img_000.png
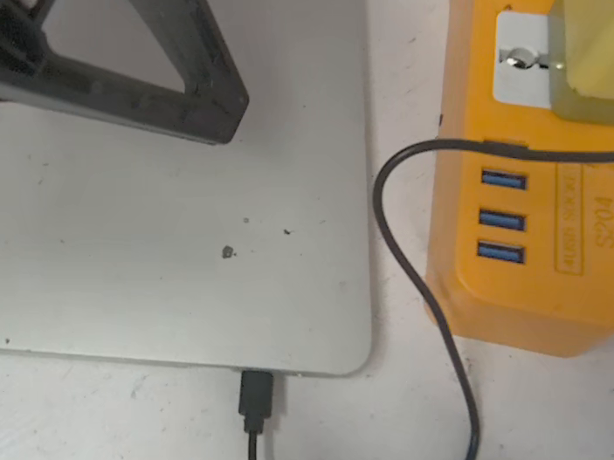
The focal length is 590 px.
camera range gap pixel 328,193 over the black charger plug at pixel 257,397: 2.9 centimeters
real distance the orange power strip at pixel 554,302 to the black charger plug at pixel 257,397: 8.3 centimeters
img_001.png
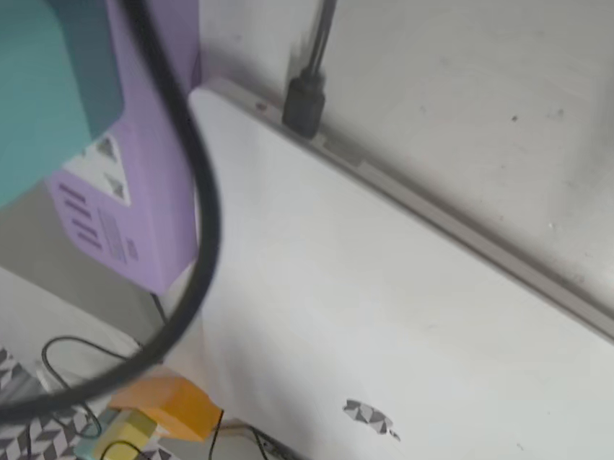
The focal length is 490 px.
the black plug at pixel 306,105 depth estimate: 14.1 centimeters
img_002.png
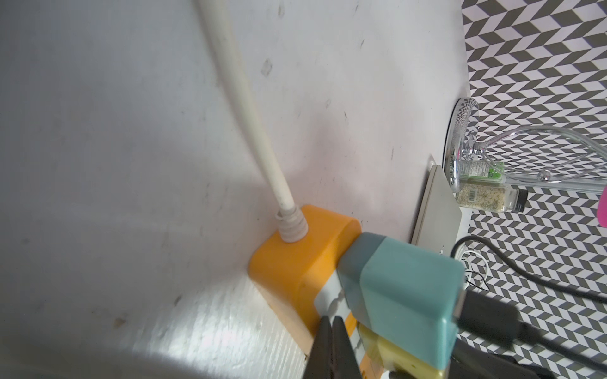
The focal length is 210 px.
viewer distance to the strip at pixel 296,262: 8.9 centimeters
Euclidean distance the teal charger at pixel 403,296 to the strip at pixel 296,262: 4.4 centimeters
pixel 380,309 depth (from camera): 9.4 centimeters
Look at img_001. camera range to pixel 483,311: 15.3 centimeters
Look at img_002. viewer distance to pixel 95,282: 6.1 centimeters
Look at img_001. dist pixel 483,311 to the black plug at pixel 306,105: 8.3 centimeters
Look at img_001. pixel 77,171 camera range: 18.0 centimeters
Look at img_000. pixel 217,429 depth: 18.7 centimeters
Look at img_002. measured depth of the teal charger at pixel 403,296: 8.3 centimeters
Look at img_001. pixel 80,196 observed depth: 19.1 centimeters
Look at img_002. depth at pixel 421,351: 9.1 centimeters
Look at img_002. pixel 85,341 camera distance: 6.1 centimeters
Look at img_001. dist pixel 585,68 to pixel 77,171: 15.9 centimeters
